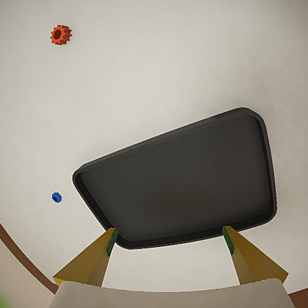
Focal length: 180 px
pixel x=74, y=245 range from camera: 34.6 centimeters
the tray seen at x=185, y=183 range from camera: 21.7 centimeters
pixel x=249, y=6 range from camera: 12.4 centimeters
